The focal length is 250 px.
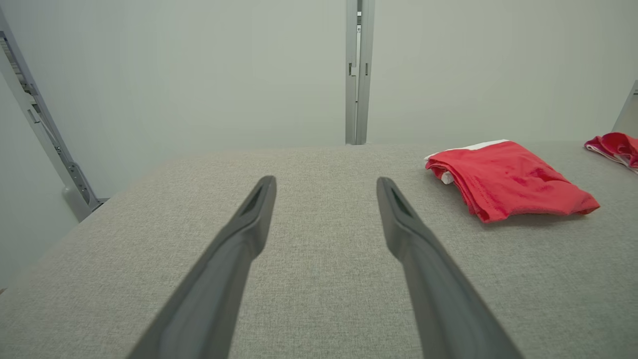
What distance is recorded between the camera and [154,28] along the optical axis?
672mm

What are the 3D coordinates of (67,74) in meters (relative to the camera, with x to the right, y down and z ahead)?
(-0.796, -0.303, 0.718)

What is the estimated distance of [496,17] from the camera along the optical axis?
0.68 m

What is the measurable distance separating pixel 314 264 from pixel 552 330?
0.683 feet

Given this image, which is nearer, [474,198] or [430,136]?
[474,198]

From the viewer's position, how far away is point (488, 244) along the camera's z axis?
0.26m

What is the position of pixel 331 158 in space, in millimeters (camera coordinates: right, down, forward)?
(22, -23, 457)

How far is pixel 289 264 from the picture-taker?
0.25 m

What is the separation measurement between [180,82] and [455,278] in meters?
0.88

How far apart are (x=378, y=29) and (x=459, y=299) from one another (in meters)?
0.78

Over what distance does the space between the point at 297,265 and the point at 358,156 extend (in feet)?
0.85

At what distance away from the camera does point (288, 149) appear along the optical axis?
0.51m

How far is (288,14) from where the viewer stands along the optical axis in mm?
670

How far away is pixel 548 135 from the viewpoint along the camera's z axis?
2.803 ft

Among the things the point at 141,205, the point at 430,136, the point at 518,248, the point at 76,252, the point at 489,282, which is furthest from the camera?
the point at 430,136

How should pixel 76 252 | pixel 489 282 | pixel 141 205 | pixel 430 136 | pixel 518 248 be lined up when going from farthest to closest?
pixel 430 136 > pixel 141 205 > pixel 76 252 > pixel 518 248 > pixel 489 282

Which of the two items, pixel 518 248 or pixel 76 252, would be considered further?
pixel 76 252

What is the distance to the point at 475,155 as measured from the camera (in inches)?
13.57

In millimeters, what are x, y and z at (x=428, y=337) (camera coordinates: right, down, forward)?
(28, 43, 61)

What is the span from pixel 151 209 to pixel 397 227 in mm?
379

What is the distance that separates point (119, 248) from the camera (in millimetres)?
282

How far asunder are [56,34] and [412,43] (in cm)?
106.1

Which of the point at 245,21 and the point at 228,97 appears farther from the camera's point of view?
the point at 228,97
